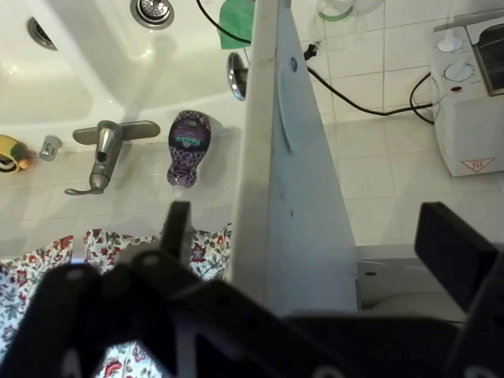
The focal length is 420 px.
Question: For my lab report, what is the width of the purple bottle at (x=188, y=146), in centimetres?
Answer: 9.1

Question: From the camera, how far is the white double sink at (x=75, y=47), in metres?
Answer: 0.976

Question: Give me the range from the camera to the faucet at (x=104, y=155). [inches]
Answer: 36.2

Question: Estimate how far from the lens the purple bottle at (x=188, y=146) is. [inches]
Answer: 39.4

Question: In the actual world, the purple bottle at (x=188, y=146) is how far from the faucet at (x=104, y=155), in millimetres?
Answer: 193

